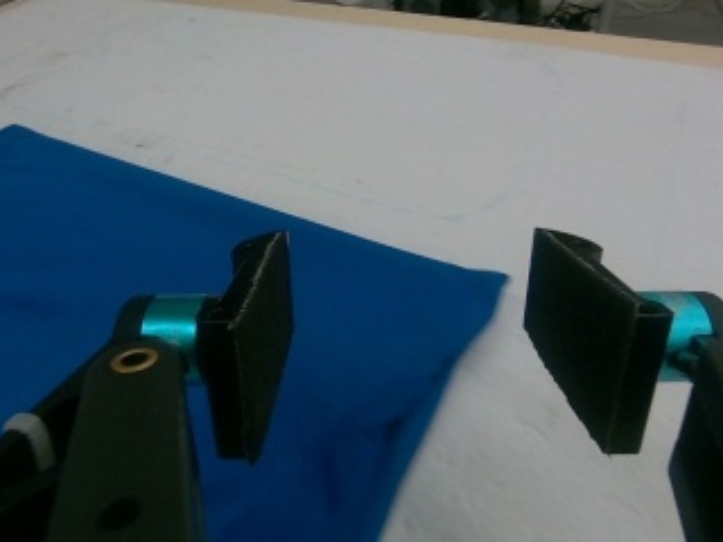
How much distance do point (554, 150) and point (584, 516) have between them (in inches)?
7.51

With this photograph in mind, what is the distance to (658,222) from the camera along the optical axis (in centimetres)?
22.5

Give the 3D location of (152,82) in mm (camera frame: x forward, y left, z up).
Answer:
(379, 162, 147)

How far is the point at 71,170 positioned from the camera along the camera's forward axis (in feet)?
0.98

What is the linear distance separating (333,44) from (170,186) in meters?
0.20

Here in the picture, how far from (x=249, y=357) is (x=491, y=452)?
0.11 meters

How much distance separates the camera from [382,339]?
0.19 meters

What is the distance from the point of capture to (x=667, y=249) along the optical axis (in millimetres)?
213

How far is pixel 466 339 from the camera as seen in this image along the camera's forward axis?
191 millimetres

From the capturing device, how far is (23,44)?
1.534 ft

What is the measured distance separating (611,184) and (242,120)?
0.23m

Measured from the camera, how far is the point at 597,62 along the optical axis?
33.2 cm

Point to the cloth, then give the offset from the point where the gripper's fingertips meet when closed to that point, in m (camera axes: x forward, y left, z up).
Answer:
(28, 260), offset (0.134, 0.177, 0.012)

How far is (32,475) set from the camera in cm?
6.5

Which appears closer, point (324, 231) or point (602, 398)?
point (602, 398)

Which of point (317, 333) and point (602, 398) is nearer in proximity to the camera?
point (602, 398)

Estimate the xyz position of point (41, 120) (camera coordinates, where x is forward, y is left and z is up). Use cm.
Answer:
(35.5, 23.3, 11.0)

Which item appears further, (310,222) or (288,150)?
(288,150)
